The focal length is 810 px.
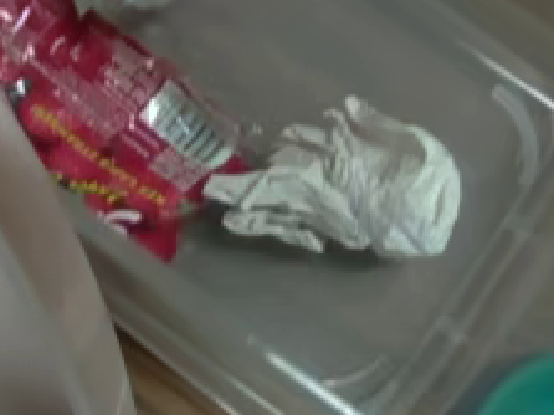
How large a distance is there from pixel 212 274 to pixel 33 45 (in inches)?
3.91

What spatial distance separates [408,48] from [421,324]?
10.7 centimetres

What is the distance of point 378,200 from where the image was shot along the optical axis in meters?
0.25

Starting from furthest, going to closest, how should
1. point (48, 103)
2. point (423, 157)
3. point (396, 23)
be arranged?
1. point (396, 23)
2. point (48, 103)
3. point (423, 157)

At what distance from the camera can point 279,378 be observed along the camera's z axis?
0.588 feet

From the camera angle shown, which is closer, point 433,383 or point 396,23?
point 433,383

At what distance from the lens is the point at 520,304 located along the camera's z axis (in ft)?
0.98

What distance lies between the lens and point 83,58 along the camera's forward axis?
27.4 centimetres

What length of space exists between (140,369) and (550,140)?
0.573 ft

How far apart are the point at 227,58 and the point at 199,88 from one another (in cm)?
1.7

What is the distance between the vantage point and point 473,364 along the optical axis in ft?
0.93

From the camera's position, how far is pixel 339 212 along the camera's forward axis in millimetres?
250

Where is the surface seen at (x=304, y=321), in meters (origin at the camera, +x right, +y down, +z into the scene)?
(0.008, 0.038, 0.277)

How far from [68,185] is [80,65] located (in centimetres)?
4.6

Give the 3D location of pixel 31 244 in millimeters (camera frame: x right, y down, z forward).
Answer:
(-23, 3, 73)

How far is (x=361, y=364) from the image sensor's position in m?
0.28

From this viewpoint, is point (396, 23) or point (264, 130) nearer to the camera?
point (264, 130)

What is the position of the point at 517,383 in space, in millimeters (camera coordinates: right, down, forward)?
(75, 57, 275)

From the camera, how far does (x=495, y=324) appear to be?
11.50 inches

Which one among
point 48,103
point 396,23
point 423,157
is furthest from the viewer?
point 396,23

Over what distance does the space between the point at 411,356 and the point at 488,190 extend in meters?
0.07

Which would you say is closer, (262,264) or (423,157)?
(423,157)

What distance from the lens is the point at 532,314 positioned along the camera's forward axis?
0.976ft
